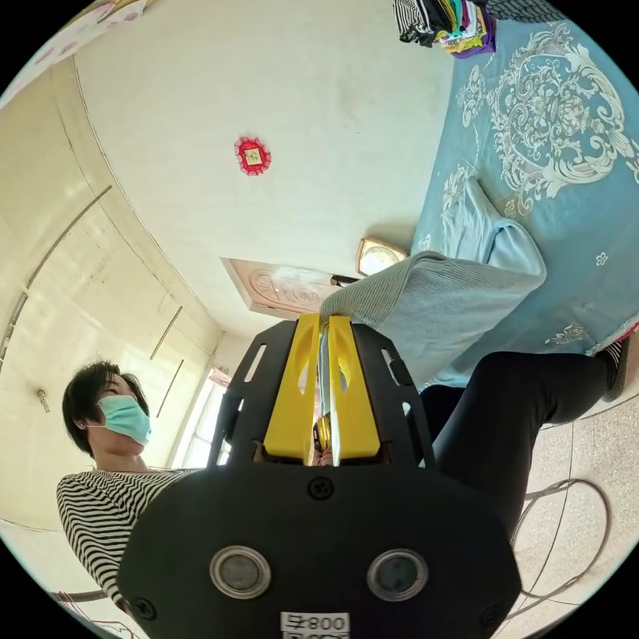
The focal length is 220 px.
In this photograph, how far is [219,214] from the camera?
171.3cm

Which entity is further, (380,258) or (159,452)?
(159,452)

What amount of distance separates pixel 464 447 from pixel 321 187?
1.49 m

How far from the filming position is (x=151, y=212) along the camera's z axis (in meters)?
1.84

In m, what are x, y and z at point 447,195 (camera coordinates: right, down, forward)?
(0.531, -0.514, 0.734)

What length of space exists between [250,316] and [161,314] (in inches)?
54.12

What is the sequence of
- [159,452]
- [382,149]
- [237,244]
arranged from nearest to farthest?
[382,149], [237,244], [159,452]

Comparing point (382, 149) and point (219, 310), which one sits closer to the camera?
point (382, 149)

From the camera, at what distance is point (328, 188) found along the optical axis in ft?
4.20

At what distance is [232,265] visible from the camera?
8.085ft

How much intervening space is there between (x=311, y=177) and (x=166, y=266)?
99.75 inches

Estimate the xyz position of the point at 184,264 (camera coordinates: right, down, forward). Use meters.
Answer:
(-1.833, -0.752, 2.597)

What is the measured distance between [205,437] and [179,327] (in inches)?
85.90

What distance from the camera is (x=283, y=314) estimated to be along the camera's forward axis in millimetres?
3066

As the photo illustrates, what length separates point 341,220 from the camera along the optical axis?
147.3 cm

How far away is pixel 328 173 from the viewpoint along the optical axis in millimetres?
1183

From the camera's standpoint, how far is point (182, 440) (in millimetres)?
3339

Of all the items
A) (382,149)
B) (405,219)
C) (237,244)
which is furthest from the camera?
(237,244)

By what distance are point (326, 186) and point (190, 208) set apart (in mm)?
1353

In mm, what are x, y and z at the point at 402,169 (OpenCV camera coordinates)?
(472, -850, 1017)

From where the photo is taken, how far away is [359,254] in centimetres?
161.2

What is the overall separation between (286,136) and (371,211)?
0.72m

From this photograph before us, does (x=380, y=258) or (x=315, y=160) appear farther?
(x=380, y=258)
